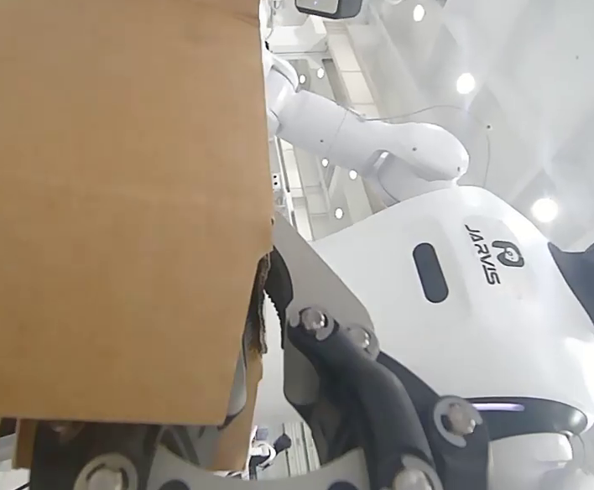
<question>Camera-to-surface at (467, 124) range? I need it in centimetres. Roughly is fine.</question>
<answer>530 centimeters.</answer>
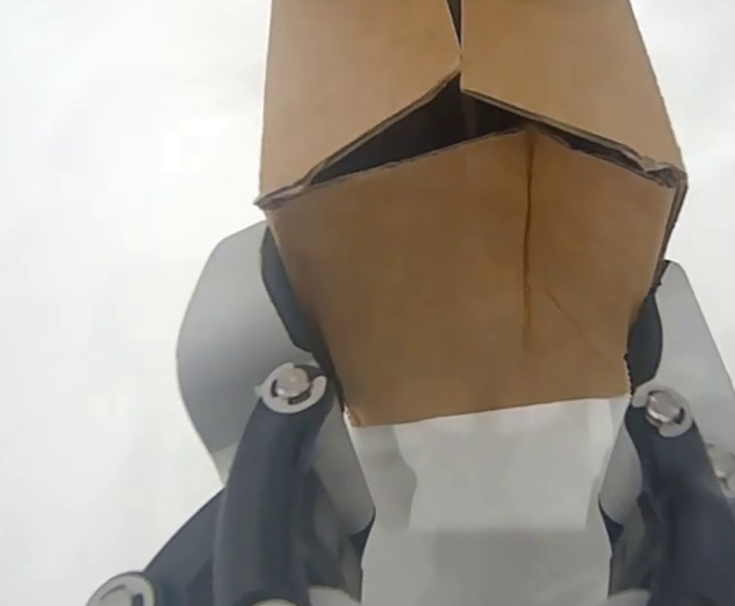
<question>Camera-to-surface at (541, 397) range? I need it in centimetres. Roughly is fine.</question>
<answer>14 centimeters.</answer>
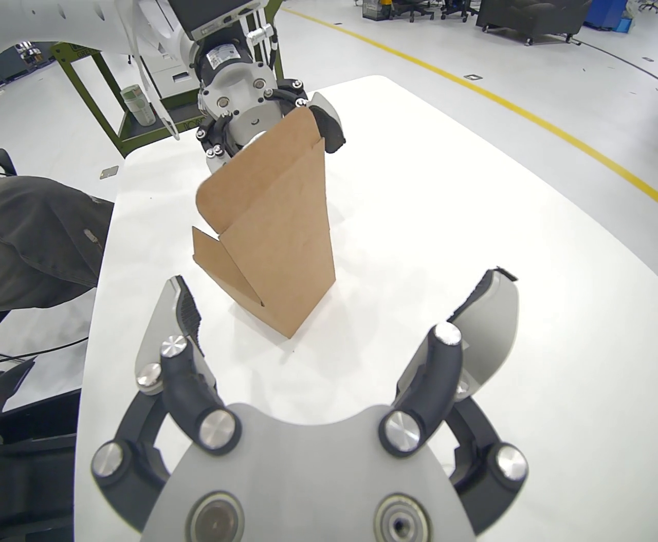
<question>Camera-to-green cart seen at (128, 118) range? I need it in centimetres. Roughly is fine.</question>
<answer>99 centimeters.</answer>
